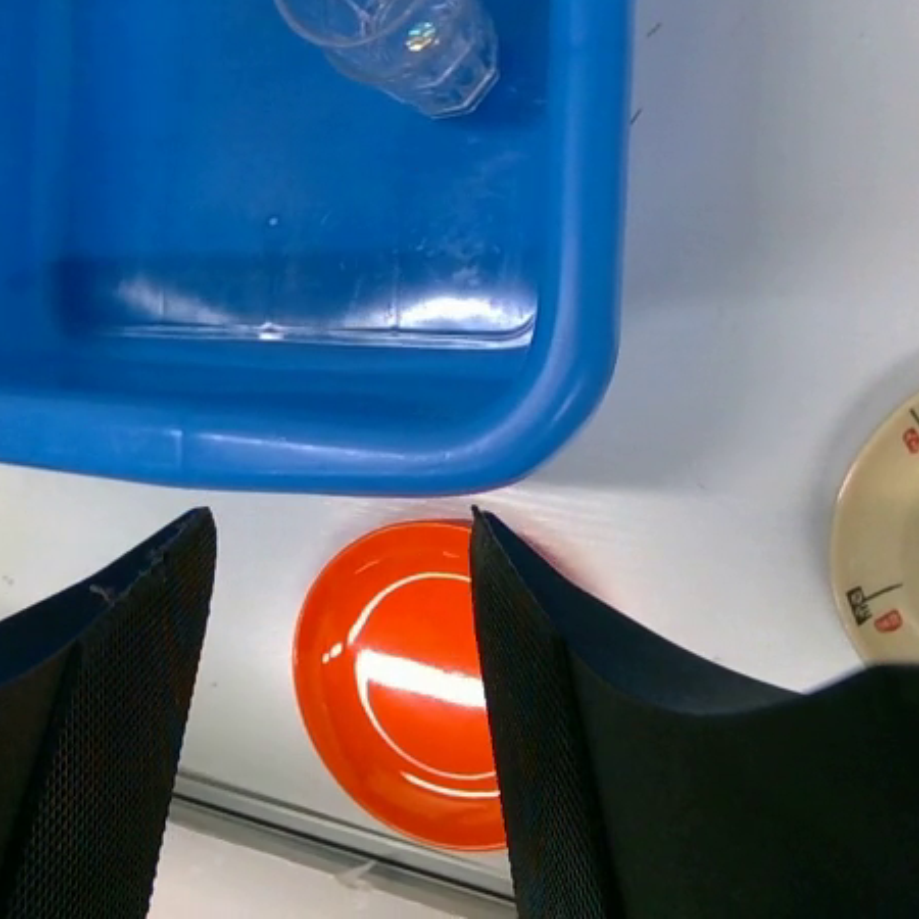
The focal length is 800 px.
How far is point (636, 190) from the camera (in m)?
0.334
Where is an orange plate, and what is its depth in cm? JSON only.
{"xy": [387, 664], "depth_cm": 38.6}
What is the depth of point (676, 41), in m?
0.325
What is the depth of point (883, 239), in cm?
29.7
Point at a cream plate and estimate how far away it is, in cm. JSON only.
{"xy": [917, 550], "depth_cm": 28.9}
